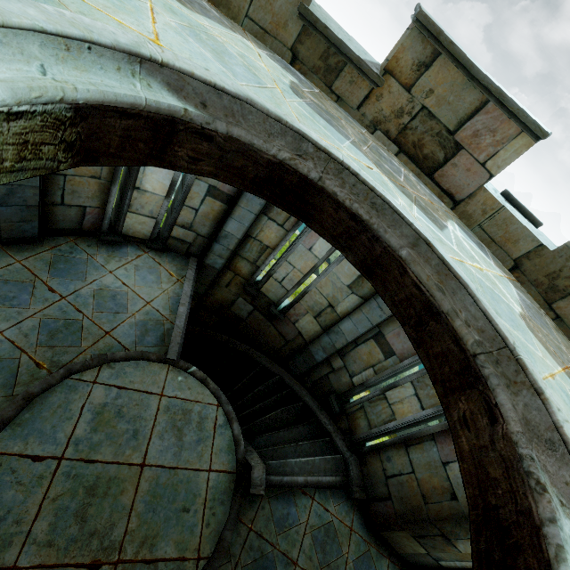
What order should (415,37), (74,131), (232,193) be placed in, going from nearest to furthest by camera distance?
(74,131), (415,37), (232,193)

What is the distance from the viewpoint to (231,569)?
3990 mm

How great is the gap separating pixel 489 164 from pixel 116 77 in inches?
192

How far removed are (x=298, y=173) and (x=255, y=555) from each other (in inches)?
209

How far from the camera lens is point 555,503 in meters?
1.48

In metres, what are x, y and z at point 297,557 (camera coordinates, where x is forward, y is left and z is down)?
(4.52, -0.19, 4.33)

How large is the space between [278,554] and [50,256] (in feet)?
20.6

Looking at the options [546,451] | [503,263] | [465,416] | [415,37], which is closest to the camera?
[546,451]

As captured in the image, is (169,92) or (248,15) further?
(248,15)

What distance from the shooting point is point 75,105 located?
137cm

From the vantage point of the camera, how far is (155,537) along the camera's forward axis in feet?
12.3

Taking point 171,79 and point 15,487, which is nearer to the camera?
point 171,79

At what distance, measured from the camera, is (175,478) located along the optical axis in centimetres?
423

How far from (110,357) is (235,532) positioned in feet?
10.9

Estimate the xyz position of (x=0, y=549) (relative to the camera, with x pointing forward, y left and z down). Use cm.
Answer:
(304, 303, 282)

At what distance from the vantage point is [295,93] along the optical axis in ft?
10.6

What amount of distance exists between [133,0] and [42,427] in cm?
477

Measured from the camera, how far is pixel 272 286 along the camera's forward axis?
714cm

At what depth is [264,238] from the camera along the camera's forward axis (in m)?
6.39

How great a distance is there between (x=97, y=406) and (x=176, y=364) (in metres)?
1.32

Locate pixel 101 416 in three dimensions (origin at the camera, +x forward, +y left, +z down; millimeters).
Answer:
(4184, 2687, 1928)

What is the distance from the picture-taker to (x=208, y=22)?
2910mm

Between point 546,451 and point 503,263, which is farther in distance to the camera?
point 503,263
